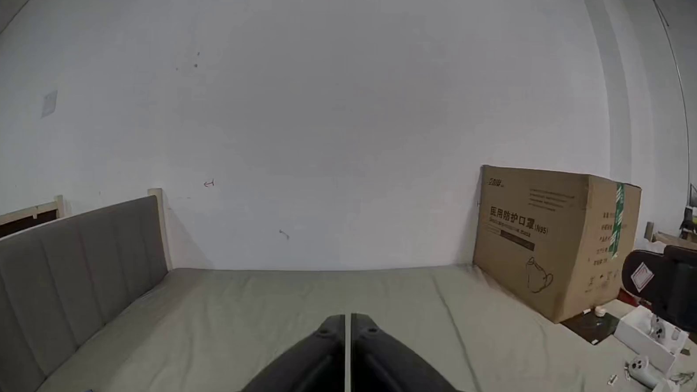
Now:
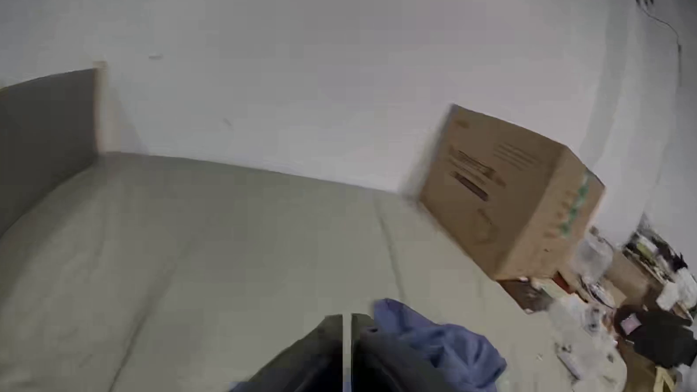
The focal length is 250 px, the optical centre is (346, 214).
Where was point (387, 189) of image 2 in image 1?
[441, 263]
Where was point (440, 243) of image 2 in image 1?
[500, 302]
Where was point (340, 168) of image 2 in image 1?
[393, 254]
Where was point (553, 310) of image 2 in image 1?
[619, 331]
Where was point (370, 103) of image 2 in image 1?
[406, 189]
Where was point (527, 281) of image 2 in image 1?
[590, 311]
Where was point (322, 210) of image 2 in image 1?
[385, 298]
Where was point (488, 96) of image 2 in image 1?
[509, 144]
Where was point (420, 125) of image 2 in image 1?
[457, 195]
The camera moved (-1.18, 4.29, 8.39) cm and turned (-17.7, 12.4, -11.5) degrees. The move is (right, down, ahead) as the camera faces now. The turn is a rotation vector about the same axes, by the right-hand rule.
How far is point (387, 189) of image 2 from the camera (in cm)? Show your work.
Match in image 1: (441, 263)
Lens distortion: small
Corrected for the turn = (441, 263) rotated by (17.7, -12.4, 11.5) degrees = (378, 196)
Disparity in x = 378 − 387 = -9 px, too small to triangulate
Depth ≈ 118.0 cm
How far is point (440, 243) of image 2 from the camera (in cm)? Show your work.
Match in image 1: (500, 302)
Lens distortion: too large to triangulate
Depth ≈ 88.2 cm
